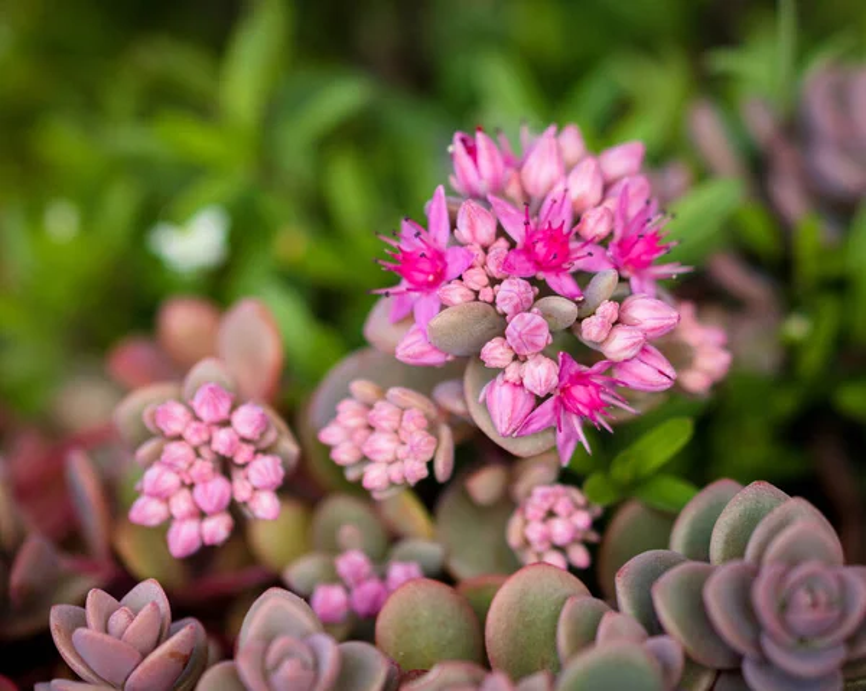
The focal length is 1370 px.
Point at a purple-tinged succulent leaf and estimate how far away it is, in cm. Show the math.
Position in the image: (528, 619)
Endpoints: (505, 671), (552, 566)
Apparent size = √((552 − 505)² + (671 − 566)²) = 115 px
Physical size ≈ 1.3 cm
Distance = focal length × physical size ÷ apparent size = 1370 × 1.3 ÷ 115 = 15.5 cm
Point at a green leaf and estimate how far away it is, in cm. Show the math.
Position in the image: (703, 218)
Endpoints: (674, 260), (731, 178)
Apparent size = √((731 − 674)² + (260 − 178)²) = 100 px
Physical size ≈ 1.4 cm
Distance = focal length × physical size ÷ apparent size = 1370 × 1.4 ÷ 100 = 19.2 cm
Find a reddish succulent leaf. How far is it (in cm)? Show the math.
Position in the image: (251, 349)
Endpoints: (241, 300), (263, 400)
Apparent size = √((263 − 241)² + (400 − 300)²) = 102 px
Physical size ≈ 1.4 cm
Distance = focal length × physical size ÷ apparent size = 1370 × 1.4 ÷ 102 = 18.8 cm
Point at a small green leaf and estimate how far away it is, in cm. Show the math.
Position in the image: (651, 450)
Endpoints: (614, 478), (692, 421)
Apparent size = √((692 − 614)² + (478 − 421)²) = 97 px
Physical size ≈ 1.2 cm
Distance = focal length × physical size ÷ apparent size = 1370 × 1.2 ÷ 97 = 16.9 cm
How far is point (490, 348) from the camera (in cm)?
15.6
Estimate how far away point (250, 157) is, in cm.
24.6
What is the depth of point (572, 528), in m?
0.17
